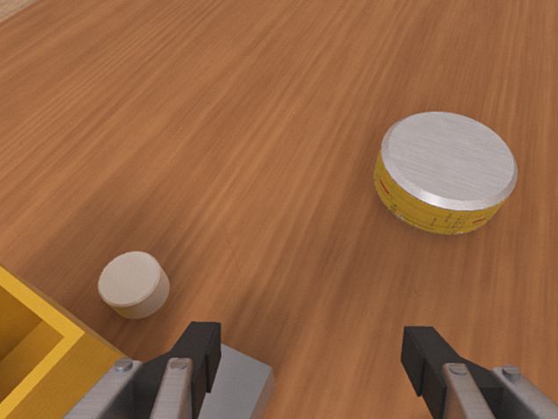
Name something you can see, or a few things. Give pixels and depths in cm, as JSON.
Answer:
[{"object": "cylinder", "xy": [133, 285], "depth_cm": 19.8}, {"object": "bin", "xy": [1, 341], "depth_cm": 19.0}, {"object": "cube", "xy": [238, 388], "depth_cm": 15.1}, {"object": "can", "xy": [444, 172], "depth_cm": 21.8}]

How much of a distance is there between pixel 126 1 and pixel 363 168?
13.56 inches

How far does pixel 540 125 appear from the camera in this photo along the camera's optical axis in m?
0.29

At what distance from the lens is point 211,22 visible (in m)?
0.39

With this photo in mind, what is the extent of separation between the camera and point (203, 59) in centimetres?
35.1

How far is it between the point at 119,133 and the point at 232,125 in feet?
0.29

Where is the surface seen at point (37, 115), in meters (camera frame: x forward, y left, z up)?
(0.310, 0.198, 0.077)

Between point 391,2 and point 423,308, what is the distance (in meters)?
0.36

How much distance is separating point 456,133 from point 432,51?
0.16 m

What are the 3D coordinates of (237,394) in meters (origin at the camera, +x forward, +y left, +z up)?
(0.150, 0.017, -0.075)

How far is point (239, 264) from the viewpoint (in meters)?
0.23

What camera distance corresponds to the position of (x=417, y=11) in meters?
0.40

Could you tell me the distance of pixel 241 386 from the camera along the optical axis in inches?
5.96

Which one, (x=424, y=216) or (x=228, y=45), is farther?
(x=228, y=45)

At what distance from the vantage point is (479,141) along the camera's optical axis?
0.760 ft

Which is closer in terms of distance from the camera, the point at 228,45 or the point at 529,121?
the point at 529,121

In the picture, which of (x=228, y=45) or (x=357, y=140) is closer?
(x=357, y=140)

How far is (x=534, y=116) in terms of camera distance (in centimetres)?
29.5
